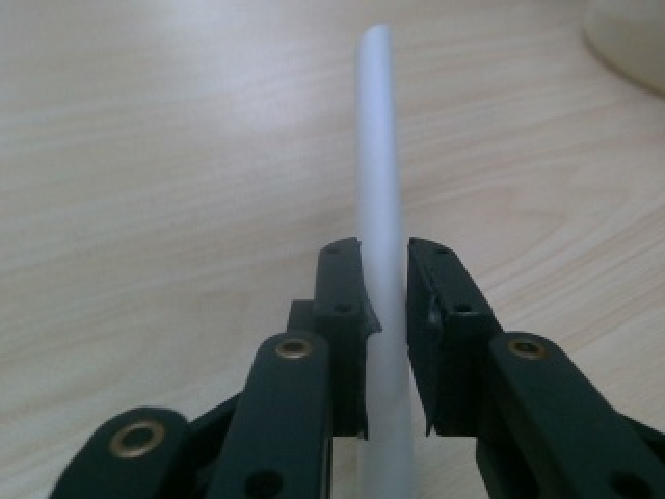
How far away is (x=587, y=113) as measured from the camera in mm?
237

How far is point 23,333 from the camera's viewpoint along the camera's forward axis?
139 mm

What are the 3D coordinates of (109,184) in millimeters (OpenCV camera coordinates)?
(-87, -26, 177)

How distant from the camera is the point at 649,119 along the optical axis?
0.240 meters

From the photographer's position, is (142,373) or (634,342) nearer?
(142,373)

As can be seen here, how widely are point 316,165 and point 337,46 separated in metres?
0.097

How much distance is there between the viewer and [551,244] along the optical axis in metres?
0.180

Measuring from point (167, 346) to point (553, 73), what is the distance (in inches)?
9.94

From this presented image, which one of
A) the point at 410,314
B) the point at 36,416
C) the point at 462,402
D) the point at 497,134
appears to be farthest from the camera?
the point at 497,134

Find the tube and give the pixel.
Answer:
(381, 208)

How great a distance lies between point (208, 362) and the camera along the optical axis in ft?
0.455

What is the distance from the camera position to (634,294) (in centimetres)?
16.9

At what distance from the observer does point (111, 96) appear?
0.209m

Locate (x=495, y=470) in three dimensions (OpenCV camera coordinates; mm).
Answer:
(26, 35, 70)

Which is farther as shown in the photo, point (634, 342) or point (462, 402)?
point (634, 342)

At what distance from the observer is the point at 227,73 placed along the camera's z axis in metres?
0.228

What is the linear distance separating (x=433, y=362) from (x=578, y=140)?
191 mm

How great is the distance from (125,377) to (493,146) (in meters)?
0.181
